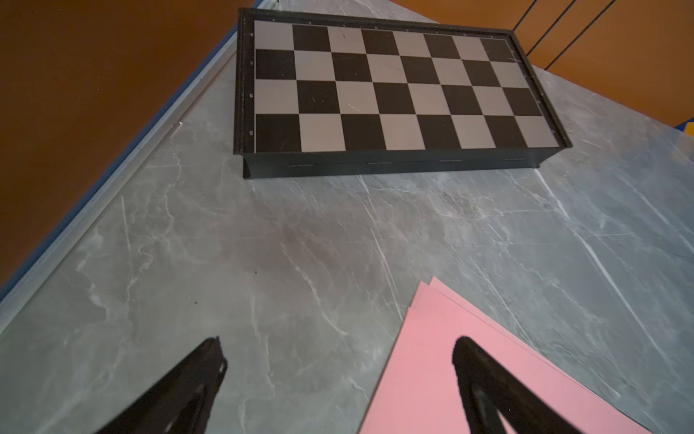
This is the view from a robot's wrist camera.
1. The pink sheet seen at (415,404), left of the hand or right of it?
right
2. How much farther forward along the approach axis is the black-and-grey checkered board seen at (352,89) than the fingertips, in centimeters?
about 18 centimeters
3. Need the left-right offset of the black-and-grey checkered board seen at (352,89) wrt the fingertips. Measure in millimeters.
right: 12 millimeters
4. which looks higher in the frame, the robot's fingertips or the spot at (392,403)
the robot's fingertips
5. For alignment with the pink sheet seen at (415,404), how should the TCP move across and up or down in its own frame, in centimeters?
right: 5 centimeters, down: 11 centimeters
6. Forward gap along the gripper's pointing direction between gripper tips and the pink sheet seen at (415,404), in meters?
about 0.04 meters
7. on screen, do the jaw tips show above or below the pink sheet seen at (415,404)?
above
